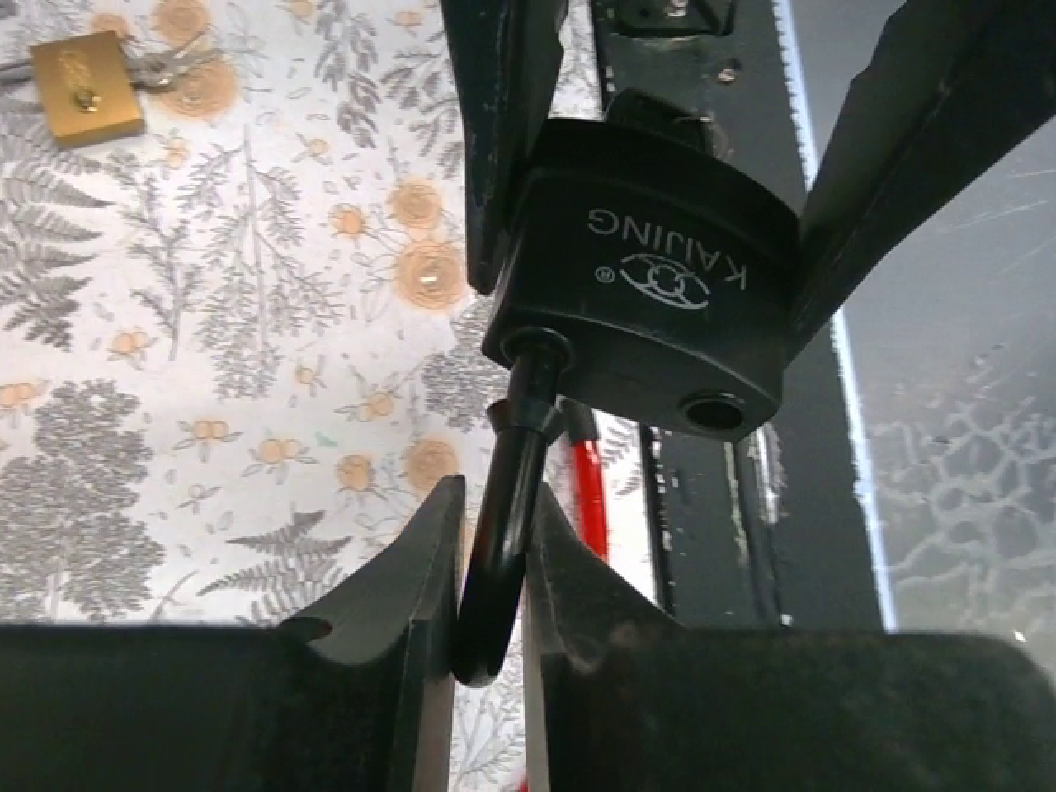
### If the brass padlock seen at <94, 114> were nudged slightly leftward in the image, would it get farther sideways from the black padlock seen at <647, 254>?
yes

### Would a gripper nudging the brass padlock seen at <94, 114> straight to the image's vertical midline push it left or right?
right

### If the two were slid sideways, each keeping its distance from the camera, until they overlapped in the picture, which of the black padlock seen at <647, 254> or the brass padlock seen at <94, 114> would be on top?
the black padlock

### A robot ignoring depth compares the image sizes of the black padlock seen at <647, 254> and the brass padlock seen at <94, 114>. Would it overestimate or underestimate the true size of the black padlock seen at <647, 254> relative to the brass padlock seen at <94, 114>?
overestimate

